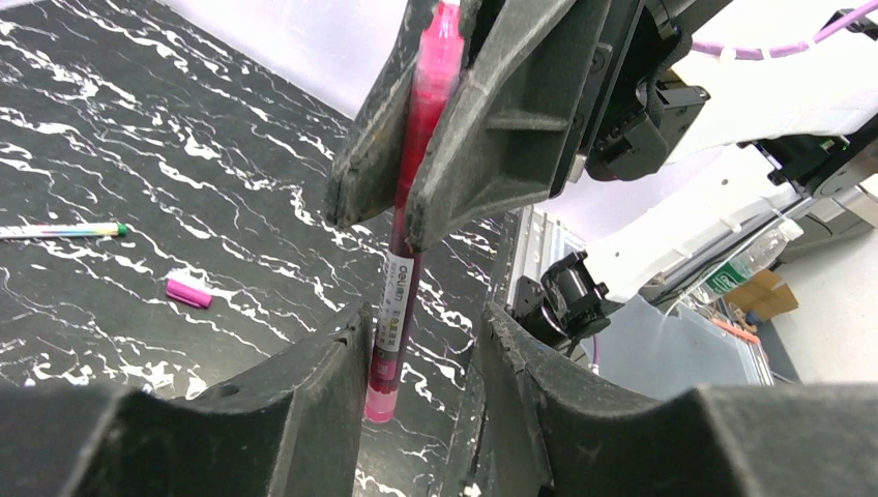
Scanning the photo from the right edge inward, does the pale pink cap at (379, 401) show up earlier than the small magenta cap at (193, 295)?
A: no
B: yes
B
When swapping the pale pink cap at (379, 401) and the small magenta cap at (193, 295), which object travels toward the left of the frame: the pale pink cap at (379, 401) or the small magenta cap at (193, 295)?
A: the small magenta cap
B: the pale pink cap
B
